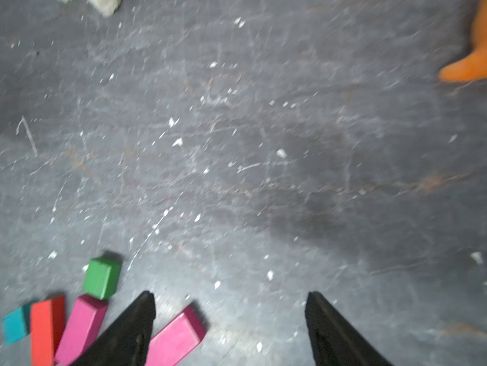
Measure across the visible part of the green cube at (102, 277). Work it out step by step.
Physical span ≈ 3.3 cm
Edge pixels: (85, 273), (118, 281)
Span in pixels = √((118 - 85)² + (281 - 273)²) = 34 px
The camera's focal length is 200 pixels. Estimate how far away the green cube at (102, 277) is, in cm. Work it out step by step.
Distance from the camera = focal length × physical span / span in pixels = 200 × 3.3 / 34 = 19.4 cm
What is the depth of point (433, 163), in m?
0.165
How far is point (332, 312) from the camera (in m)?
0.077
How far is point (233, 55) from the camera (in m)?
0.222
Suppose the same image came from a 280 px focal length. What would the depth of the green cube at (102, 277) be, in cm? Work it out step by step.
Distance from the camera = focal length × physical span / span in pixels = 280 × 3.3 / 34 = 27.2 cm
